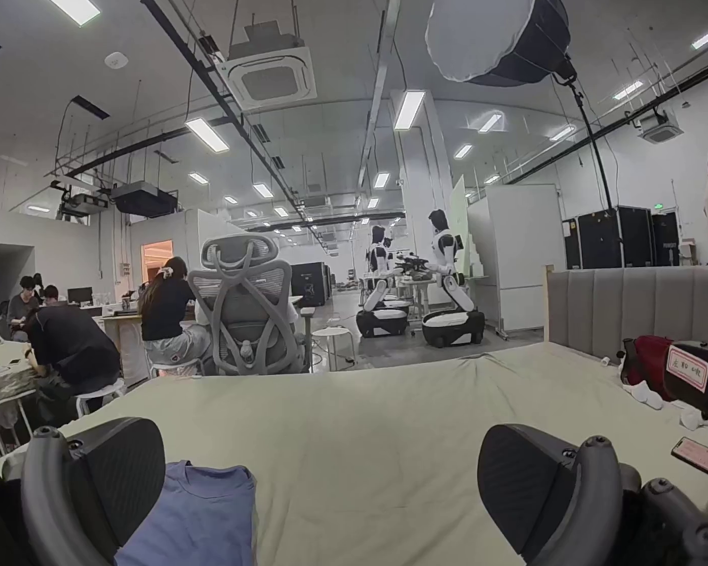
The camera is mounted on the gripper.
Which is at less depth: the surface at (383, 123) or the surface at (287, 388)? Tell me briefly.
The surface at (287, 388), it seems.
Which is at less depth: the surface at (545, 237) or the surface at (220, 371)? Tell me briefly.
The surface at (220, 371), it seems.
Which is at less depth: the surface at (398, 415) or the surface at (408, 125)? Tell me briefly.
The surface at (398, 415), it seems.
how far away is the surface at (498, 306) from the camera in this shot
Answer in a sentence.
I'd estimate 318 centimetres.
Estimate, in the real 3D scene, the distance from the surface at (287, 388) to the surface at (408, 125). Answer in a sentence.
It's about 486 centimetres.
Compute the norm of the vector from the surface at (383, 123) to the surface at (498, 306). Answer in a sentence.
It's about 533 centimetres.
